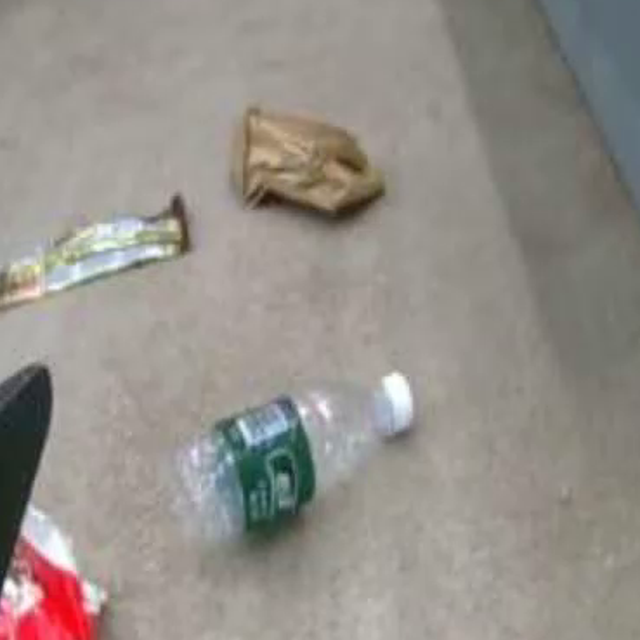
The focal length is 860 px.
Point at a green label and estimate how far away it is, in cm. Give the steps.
Position in the image: (266, 437)
Edges: (238, 474), (311, 452)
Apparent size = √((311 - 238)² + (474 - 452)²) = 76 px
Physical size ≈ 5.0 cm
Depth = focal length · physical size / apparent size = 860 · 5.0 / 76 = 56.6 cm
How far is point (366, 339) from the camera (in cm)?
72.4
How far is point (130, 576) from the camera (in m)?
0.593
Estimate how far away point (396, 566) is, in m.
0.561
